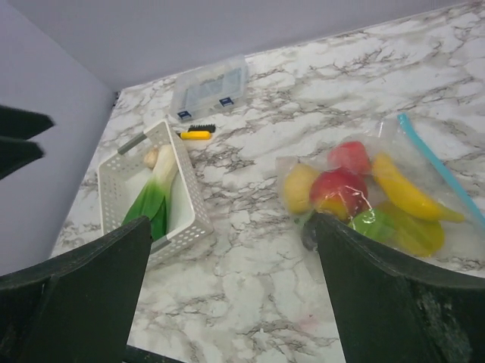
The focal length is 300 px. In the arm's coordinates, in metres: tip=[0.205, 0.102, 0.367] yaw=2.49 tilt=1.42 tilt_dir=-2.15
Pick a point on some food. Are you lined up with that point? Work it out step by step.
Food: pixel (403, 193)
Spot straight below the gripper: (345, 308)
Offset right in the picture ≈ 0.109 m
Offset up in the picture ≈ 0.124 m
Picture right, in the arm's axes = (cos(yaw), sin(yaw)) = (cos(2.49), sin(2.49)) = (-0.795, 0.606)
Picture up, in the arm's axes = (-sin(yaw), cos(yaw)) = (-0.606, -0.795)
Move = offset right × picture right + offset up × picture up = 0.109 × (-0.795, 0.606) + 0.124 × (-0.606, -0.795) = (-0.162, -0.033) m
Goal = tip + move = (0.205, 0.102) + (-0.162, -0.033) = (0.043, 0.069) m
Distance to move = √((-0.162)² + (-0.033)²) = 0.165 m
Lined up (within 0.02 m)? 0.165 ≥ 0.02, so no
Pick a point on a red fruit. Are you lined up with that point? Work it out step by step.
Red fruit: pixel (349, 155)
Spot straight below the gripper: (345, 308)
Offset right in the picture ≈ 0.055 m
Offset up in the picture ≈ 0.209 m
Picture right, in the arm's axes = (cos(yaw), sin(yaw)) = (cos(2.49), sin(2.49)) = (-0.795, 0.606)
Picture up, in the arm's axes = (-sin(yaw), cos(yaw)) = (-0.606, -0.795)
Move = offset right × picture right + offset up × picture up = 0.055 × (-0.795, 0.606) + 0.209 × (-0.606, -0.795) = (-0.170, -0.133) m
Goal = tip + move = (0.205, 0.102) + (-0.170, -0.133) = (0.035, -0.031) m
Distance to move = √((-0.170)² + (-0.133)²) = 0.216 m
Lined up (within 0.02 m)? 0.216 ≥ 0.02, so no
